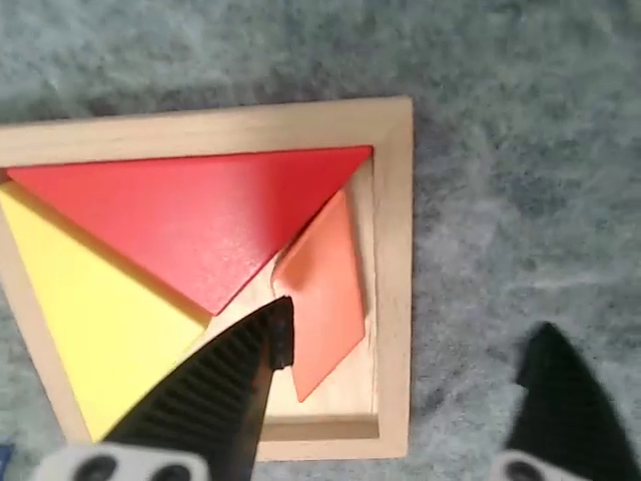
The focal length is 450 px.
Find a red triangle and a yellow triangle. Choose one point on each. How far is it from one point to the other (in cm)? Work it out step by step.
Red triangle: pixel (201, 220), depth: about 12.9 cm
Yellow triangle: pixel (121, 330), depth: about 14.5 cm
Difference across the image: about 4.5 cm
Depth difference = 14.5 - 12.9 = 1.6 cm
Straight-line distance = sqrt(difference across the image^2 + depth difference^2) = sqrt(4.5^2 + 1.6^2) = 4.8 cm
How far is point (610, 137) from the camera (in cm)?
12.2
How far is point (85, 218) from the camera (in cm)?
13.1
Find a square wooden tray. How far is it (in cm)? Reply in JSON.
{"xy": [346, 421], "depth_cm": 16.6}
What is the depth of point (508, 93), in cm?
11.9
